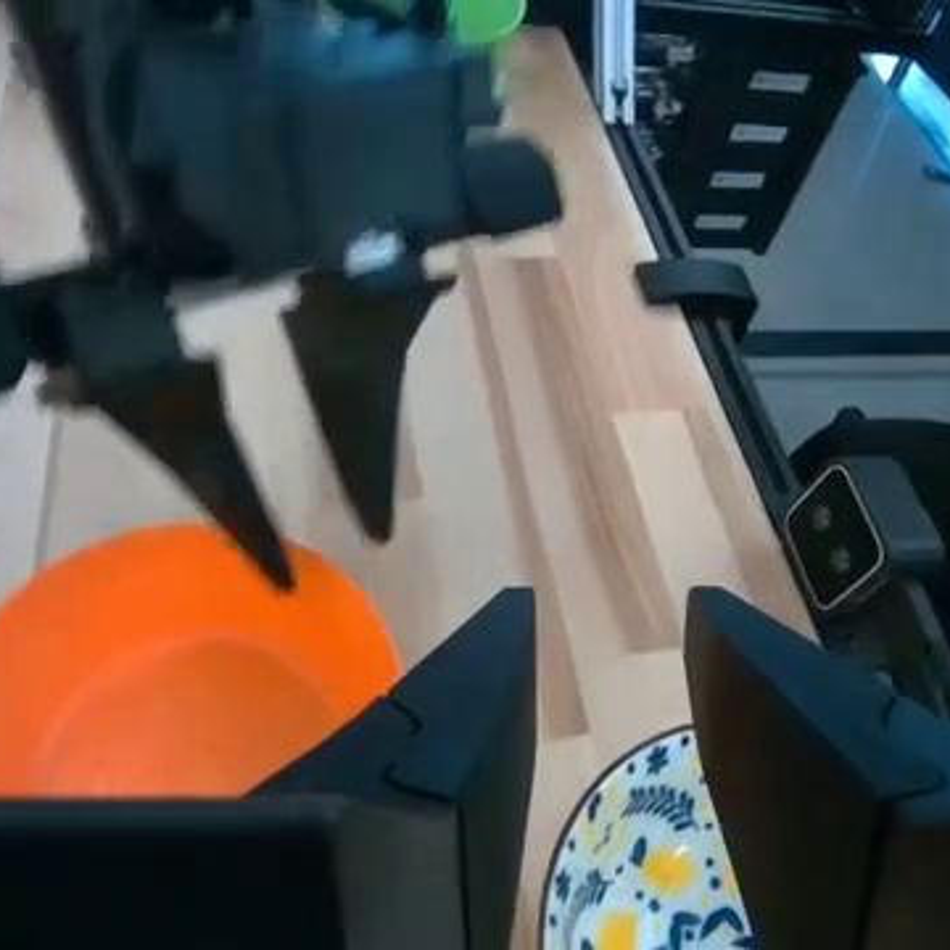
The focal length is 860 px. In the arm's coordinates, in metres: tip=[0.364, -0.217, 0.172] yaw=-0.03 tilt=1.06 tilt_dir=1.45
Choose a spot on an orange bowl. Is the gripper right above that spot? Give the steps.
Orange bowl: pixel (154, 676)
Spot straight below the gripper: (486, 947)
Error right in the image ≈ -0.109 m
Error up in the image ≈ 0.070 m
Image right, in the arm's axes = (cos(yaw), sin(yaw)) = (cos(-0.03), sin(-0.03)) = (1.000, -0.030)
Image up, in the arm's axes = (-sin(yaw), cos(yaw)) = (0.030, 1.000)
Move = error right × image right + error up × image up = -0.109 × (1.000, -0.030) + 0.070 × (0.030, 1.000) = (-0.107, 0.073) m
Target = tip + move = (0.364, -0.217) + (-0.107, 0.073) = (0.257, -0.144) m
Distance to move = √((-0.107)² + 0.073²) = 0.130 m
Lined up (within 0.02 m)? 0.130 ≥ 0.02, so no
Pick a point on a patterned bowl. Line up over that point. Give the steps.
Patterned bowl: pixel (642, 885)
Spot straight below the gripper: (486, 947)
Error right in the image ≈ 0.043 m
Error up in the image ≈ 0.013 m
Image right, in the arm's axes = (cos(yaw), sin(yaw)) = (cos(-0.03), sin(-0.03)) = (1.000, -0.030)
Image up, in the arm's axes = (-sin(yaw), cos(yaw)) = (0.030, 1.000)
Move = error right × image right + error up × image up = 0.043 × (1.000, -0.030) + 0.013 × (0.030, 1.000) = (0.043, 0.012) m
Target = tip + move = (0.364, -0.217) + (0.043, 0.012) = (0.407, -0.205) m
Distance to move = √(0.043² + 0.012²) = 0.045 m
Already lined up (within 0.02 m)? 0.045 ≥ 0.02, so no
